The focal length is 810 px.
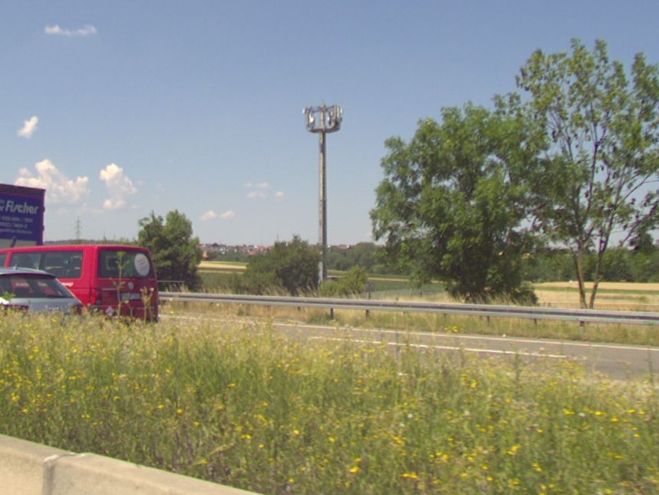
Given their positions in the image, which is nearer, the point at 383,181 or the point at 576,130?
the point at 576,130

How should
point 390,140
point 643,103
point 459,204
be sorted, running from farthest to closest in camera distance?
point 390,140 → point 459,204 → point 643,103

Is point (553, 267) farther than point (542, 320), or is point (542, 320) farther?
point (553, 267)

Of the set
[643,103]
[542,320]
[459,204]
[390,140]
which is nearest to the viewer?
[542,320]

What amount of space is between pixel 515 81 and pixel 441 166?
3867 mm

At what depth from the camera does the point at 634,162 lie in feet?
75.5

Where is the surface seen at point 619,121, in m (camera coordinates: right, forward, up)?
(7.99, 24.03, 3.42)

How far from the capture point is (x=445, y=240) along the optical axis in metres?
27.4

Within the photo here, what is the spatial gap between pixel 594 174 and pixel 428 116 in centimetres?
533

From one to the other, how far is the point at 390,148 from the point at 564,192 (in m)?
5.80

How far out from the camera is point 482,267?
27.0 m

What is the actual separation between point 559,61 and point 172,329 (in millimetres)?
22866

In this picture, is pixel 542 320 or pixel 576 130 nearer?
pixel 542 320

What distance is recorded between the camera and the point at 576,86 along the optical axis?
25.6 metres

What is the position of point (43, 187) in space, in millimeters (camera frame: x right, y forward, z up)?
(-8891, 24376, 1838)

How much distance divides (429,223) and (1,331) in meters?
24.3

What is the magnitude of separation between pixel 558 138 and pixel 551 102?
2.35 meters

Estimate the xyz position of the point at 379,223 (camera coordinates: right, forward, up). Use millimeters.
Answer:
(1629, 28332, 783)

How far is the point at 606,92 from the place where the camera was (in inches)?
995

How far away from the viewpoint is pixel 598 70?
82.1ft

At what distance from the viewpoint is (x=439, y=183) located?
29617 millimetres

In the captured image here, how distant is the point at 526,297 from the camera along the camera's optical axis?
2847 cm

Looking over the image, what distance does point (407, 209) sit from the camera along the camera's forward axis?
95.6ft
